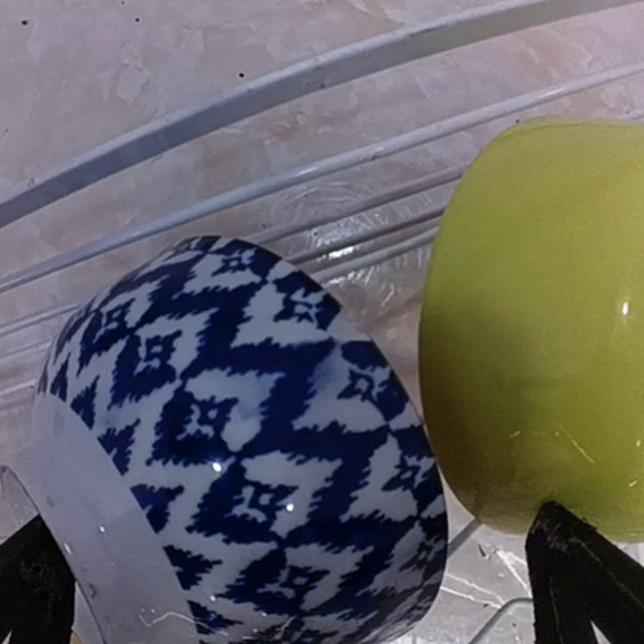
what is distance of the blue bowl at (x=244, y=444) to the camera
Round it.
8 centimeters
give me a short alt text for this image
Two colorful bowls in a wire rack
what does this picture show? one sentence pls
A close-up from a gripper camera shows a blue and white patterned bowl beside a glossy yellow-green one, both tilted in a white wire rack on a pale mottled surface, with black gripper tips at the lower edges.
